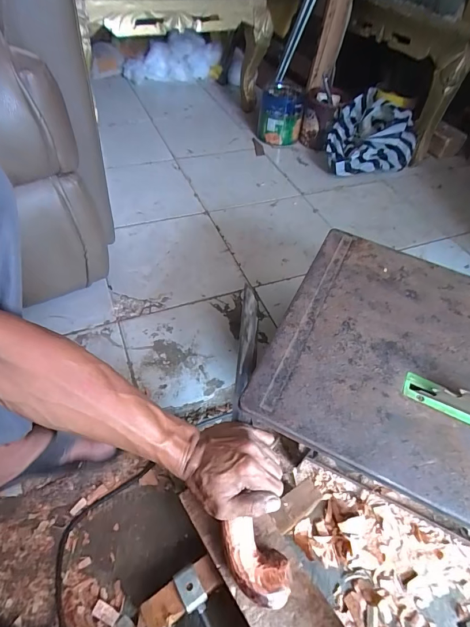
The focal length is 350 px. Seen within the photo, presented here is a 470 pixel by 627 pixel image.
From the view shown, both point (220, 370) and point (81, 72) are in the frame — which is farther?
point (220, 370)

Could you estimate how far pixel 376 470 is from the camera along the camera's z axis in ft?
1.113

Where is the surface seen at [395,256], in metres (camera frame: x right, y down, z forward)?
(0.236, -0.084, 0.522)

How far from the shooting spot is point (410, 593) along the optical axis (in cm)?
46.8

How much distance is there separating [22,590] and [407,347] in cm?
56.3

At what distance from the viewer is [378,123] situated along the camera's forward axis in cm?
115.1

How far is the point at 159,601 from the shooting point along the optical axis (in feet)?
1.277

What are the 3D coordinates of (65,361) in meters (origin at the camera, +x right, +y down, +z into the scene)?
(-0.159, 0.045, 0.333)

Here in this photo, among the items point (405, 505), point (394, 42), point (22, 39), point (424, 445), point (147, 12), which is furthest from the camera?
point (394, 42)

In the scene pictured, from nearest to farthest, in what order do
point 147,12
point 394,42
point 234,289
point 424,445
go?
point 424,445 < point 234,289 < point 147,12 < point 394,42

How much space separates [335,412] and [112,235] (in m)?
0.566

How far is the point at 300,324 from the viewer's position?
438 millimetres

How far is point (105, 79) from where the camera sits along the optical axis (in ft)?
4.968

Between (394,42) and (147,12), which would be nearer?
(147,12)

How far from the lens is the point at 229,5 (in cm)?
108.7

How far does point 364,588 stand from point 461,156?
136.1 centimetres

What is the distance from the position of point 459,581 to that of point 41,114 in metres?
0.815

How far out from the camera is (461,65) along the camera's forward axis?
99.2cm

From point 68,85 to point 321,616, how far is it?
711mm

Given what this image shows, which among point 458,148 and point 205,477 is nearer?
point 205,477

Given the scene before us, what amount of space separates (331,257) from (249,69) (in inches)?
45.64

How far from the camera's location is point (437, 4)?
3.291ft

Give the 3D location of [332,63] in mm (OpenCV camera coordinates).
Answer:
(363, -936, 1328)
